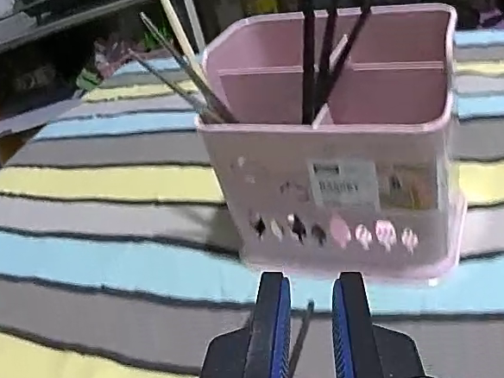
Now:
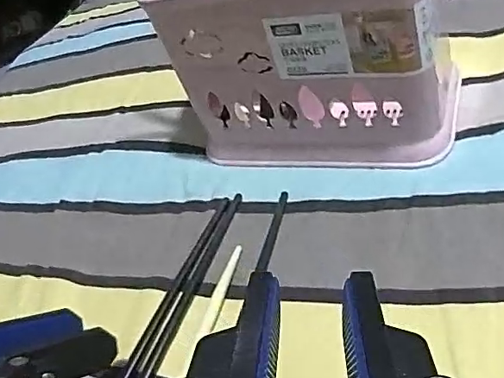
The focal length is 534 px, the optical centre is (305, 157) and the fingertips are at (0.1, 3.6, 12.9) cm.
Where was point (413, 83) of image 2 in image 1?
[429, 220]
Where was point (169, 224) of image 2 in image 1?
[207, 320]
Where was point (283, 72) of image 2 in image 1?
[319, 202]
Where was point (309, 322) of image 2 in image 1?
out of view
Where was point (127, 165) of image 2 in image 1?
[165, 259]
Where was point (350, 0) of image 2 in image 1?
[384, 153]
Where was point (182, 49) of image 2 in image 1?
[230, 172]
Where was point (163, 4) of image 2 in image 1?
[219, 134]
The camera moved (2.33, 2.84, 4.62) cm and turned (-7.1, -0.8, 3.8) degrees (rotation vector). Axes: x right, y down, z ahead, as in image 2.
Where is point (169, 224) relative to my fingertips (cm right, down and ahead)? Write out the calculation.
Same point in image 1: (207, 320)
Lens distortion: small
Without the rotation = (207, 320) rotated by (7.1, 0.8, -3.8) degrees = (226, 255)
Shift in x = 226 - 169 = 57 px
Pixels from centre = 226 - 305 = -79 px
Depth = (focal length * move right - pixels from centre * move ahead) / shift = (534 * 2.33 - (-79) * 4.62) / 57 = (1244.22 - (-364.98)) / 57 = 1609.2 / 57 = 28.2 cm
Right of the camera ≈ -7.4 cm
Down from the camera ≈ 3.6 cm
Offset = (right, down, depth) - fingertips = (-7.4, 3.6, 28.2) - (0.1, 3.6, 12.9) = (-7.5, 0.0, 15.3) cm
Is that point where the fingertips would close? no
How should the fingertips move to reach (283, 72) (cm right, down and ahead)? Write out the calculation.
Same point in image 1: (319, 202)
Lens distortion: small
Without the rotation = (319, 202) rotated by (7.1, 0.8, -3.8) degrees = (327, 134)
Shift in y = 134 - 72 = 62 px
Pixels from centre = 134 - 157 = -23 px
Depth = (focal length * move down - pixels from centre * move ahead) / shift = (534 * 2.84 - (-23) * 4.62) / 62 = (1516.56 - (-106.26)) / 62 = 1622.82 / 62 = 26.2 cm
Right of the camera = (x - centre x) * depth / focal length = (283 - 305) * 26.2 / 534 = -1.1 cm
Down from the camera = (y - centre y) * depth / focal length = (72 - 157) * 26.2 / 534 = -4.2 cm
Offset = (right, down, depth) - fingertips = (-1.1, -4.2, 26.2) - (0.1, 3.6, 12.9) = (-1.2, -7.8, 13.3) cm
Is that point where the fingertips would close? no
